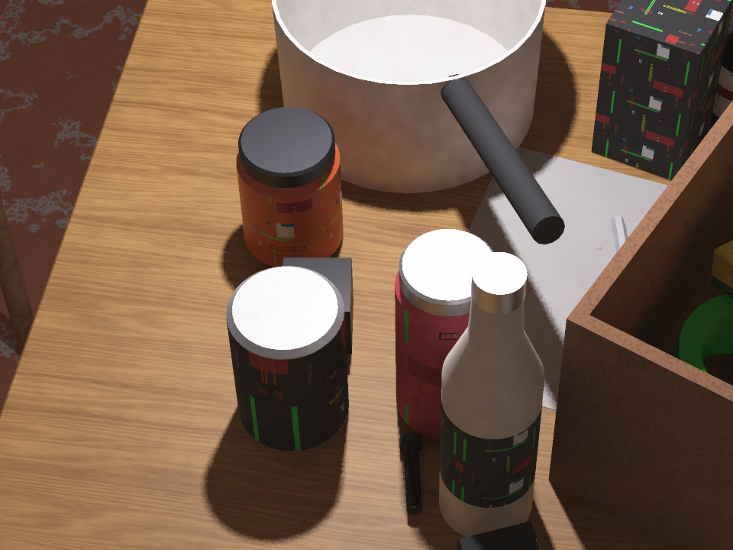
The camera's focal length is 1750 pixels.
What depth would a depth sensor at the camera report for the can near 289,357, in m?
about 1.1 m
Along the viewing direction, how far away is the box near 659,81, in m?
about 1.2 m
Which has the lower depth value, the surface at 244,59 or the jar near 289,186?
the jar near 289,186
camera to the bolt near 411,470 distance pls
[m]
about 1.1 m
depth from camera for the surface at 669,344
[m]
about 1.2 m
